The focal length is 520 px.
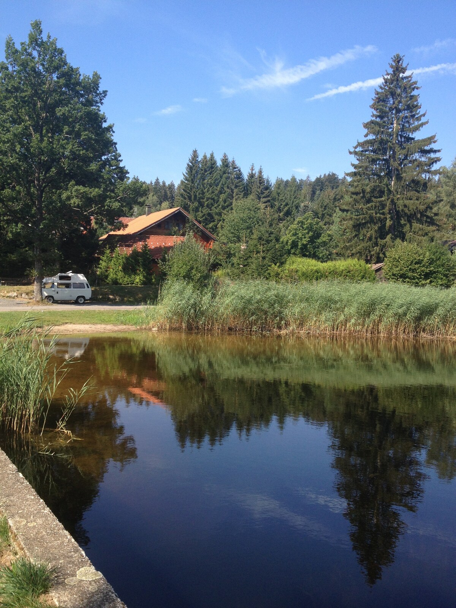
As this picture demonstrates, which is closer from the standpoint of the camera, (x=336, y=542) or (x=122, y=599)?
(x=122, y=599)

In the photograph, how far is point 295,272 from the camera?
32.5 meters

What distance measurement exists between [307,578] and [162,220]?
150 ft

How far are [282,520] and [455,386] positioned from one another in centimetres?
928

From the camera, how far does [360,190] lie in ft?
160

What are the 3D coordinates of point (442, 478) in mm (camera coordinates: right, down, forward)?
(3064, 2490, 7426)

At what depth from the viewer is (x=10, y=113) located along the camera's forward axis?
2803cm

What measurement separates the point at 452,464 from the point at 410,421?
6.84ft

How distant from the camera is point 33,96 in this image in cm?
2880

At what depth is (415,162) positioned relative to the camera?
161 feet

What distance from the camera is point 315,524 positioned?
5.89 metres

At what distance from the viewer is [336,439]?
8.91 metres

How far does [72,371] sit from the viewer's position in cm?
1312

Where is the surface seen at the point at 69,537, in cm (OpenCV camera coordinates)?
(-136, 201, 448)

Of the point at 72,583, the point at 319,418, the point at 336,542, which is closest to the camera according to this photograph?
the point at 72,583

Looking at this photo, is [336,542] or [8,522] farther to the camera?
[336,542]

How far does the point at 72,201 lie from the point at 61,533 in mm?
26934

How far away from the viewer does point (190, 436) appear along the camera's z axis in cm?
894

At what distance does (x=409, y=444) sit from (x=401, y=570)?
3933 mm

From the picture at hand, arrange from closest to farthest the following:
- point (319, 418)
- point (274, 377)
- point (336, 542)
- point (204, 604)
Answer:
point (204, 604)
point (336, 542)
point (319, 418)
point (274, 377)

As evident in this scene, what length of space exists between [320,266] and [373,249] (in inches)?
671

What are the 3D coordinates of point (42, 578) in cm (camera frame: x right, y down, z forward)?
(-132, 196, 372)

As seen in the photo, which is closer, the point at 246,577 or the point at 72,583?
the point at 72,583
